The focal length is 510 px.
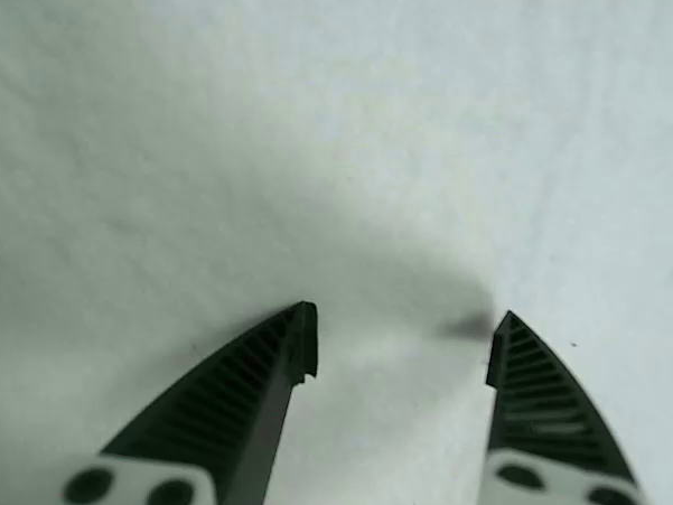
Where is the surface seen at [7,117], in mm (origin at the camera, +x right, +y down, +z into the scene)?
(-69, -29, 106)

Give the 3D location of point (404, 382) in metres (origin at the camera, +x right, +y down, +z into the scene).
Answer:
(0.017, 0.033, 0.130)

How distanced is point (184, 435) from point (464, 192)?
0.079 m

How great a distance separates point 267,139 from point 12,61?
0.178 feet

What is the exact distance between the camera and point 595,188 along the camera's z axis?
0.405 ft

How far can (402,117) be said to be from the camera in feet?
0.375

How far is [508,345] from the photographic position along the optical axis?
106mm

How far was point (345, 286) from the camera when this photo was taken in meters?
0.122

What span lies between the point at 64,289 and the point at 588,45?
0.430 feet

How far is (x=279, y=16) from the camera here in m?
0.107

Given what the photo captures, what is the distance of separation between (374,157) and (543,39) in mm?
45

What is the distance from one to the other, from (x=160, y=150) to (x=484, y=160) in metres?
0.073

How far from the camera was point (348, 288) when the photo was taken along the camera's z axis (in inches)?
4.83

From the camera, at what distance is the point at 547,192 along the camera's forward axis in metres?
0.122

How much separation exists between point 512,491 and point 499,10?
0.312ft

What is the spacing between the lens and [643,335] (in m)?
0.134

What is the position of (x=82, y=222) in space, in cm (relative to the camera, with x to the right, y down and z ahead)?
(-5.7, -0.7, 11.2)

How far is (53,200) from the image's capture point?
0.111 m
